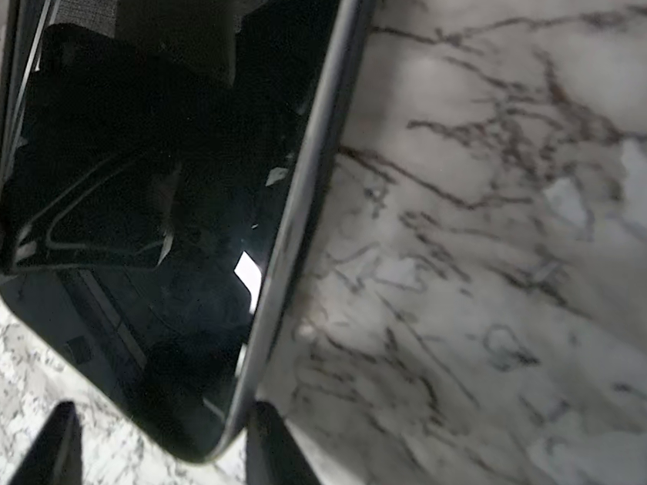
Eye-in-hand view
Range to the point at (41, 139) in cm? 9.6 cm
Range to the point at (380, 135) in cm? 9.1 cm
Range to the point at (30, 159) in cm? 9.7 cm
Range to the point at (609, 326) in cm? 9.1 cm
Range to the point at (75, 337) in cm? 10.9 cm
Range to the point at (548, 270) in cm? 9.1 cm
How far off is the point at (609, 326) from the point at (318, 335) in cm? 4.2 cm
